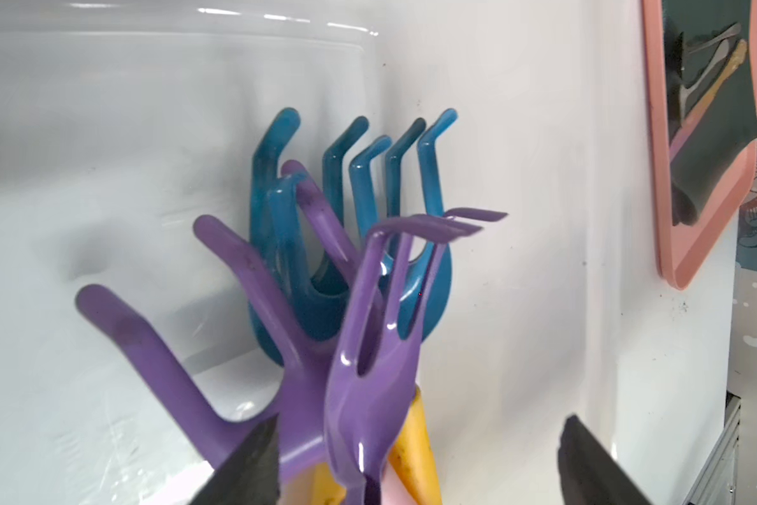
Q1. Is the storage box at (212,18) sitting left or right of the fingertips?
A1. I'd say left.

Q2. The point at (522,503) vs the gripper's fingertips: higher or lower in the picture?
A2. In the picture, the point at (522,503) appears lower than the gripper's fingertips.

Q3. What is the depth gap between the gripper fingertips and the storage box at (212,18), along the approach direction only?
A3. It's 0.087m.

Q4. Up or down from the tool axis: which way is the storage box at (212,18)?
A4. It's up in the gripper's frame.

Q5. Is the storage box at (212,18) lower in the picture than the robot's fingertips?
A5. No.

